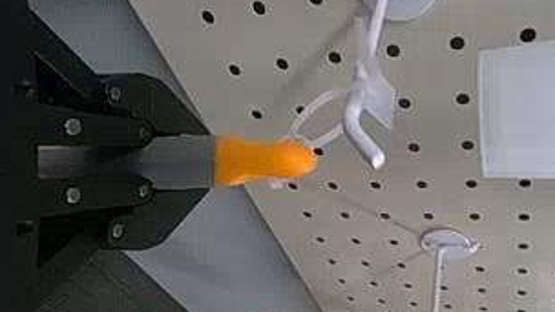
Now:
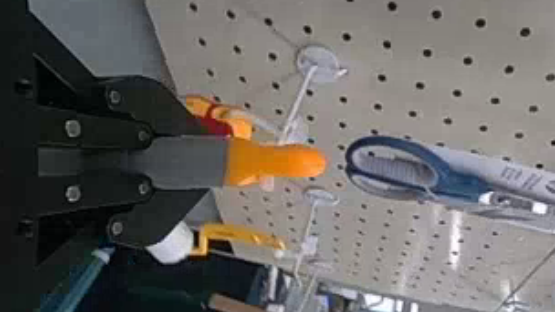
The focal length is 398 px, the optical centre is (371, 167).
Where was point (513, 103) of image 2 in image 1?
out of view
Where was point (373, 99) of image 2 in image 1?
[515, 265]
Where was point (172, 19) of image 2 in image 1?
[289, 226]
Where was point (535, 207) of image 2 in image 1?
out of view
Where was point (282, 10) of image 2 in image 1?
[397, 204]
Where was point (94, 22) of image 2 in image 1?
[219, 225]
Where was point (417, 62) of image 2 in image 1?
out of view
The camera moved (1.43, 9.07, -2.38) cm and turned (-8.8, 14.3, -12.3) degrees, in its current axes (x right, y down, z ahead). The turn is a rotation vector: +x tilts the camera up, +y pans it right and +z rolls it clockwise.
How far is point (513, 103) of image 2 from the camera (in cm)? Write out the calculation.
Match in image 1: out of view, so can't triangulate
Depth ~ 29.3 cm
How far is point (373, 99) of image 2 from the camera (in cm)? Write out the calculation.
Match in image 1: (515, 265)
Lens distortion: small
With the camera's turn undone = (515, 265) rotated by (8.8, -14.3, 12.3) degrees = (392, 215)
Disparity in y = 215 - 99 = 116 px
Pixels from centre = 215 - 167 = 48 px
Depth = (focal length * move down - pixels from centre * move ahead) / disparity = (398 * 9.07 - 48 * (-2.38)) / 116 = (3609.86 - (-114.24)) / 116 = 3724.1 / 116 = 32.1 cm
